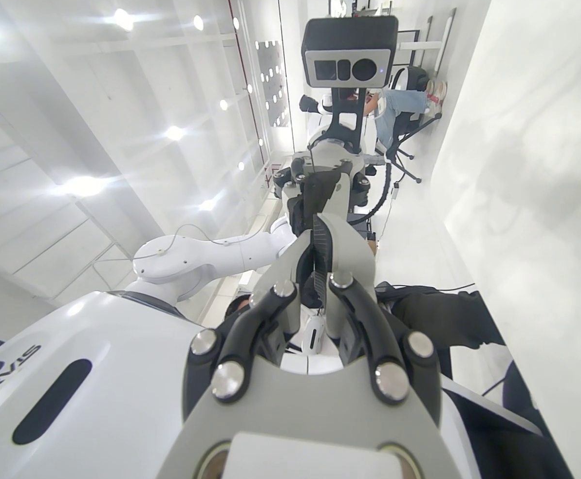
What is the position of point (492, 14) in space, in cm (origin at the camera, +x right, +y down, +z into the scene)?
(28.0, -31.2, 25.0)

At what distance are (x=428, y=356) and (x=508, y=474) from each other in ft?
2.052

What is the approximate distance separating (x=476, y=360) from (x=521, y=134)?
1560 millimetres

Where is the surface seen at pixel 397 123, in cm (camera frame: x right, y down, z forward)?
(112.6, -122.5, 208.2)

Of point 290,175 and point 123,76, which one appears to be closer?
point 290,175

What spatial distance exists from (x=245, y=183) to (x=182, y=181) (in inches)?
64.07

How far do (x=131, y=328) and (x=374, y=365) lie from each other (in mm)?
373

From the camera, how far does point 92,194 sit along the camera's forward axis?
3330 millimetres

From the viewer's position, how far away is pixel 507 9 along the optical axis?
22.2 centimetres

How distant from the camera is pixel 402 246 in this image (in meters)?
2.869

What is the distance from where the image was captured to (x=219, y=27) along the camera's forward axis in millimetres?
4223

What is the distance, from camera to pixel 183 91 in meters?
3.804

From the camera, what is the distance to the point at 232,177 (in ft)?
16.391

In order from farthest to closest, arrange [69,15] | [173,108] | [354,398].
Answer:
[173,108], [69,15], [354,398]

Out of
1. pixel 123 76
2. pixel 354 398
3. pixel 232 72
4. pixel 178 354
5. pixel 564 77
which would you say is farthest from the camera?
pixel 232 72

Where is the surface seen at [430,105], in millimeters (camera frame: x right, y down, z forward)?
(1397, -1341, 1931)

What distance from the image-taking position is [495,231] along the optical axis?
9.40 inches

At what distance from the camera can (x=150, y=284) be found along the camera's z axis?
448 millimetres

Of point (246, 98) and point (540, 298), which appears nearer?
point (540, 298)

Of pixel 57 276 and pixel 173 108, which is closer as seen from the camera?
pixel 57 276

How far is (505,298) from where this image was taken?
221 millimetres

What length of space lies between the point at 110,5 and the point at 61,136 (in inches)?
70.28

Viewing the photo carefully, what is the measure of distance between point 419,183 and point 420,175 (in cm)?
9.9
